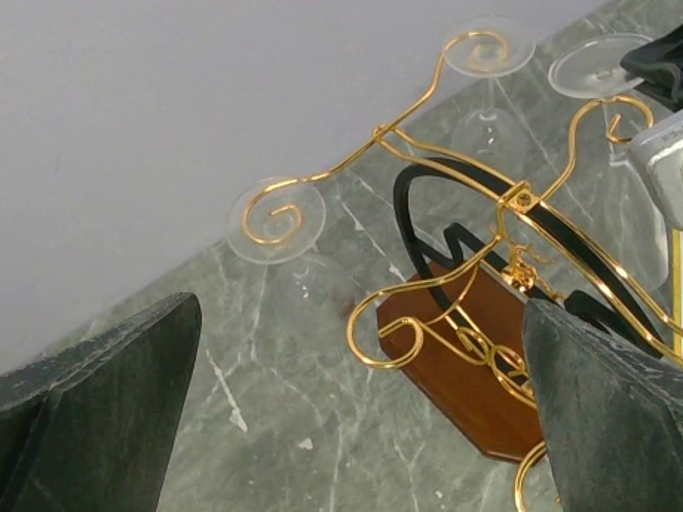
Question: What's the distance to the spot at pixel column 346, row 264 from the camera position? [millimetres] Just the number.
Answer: 667

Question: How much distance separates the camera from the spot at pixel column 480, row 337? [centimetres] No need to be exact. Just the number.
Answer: 56

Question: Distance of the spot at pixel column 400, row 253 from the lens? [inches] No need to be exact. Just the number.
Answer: 26

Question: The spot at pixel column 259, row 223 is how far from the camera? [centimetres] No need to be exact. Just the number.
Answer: 40

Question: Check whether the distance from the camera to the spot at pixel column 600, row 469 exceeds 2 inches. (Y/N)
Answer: Y

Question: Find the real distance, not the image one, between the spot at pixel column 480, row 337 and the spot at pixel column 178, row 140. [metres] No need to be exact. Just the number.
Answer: 0.35

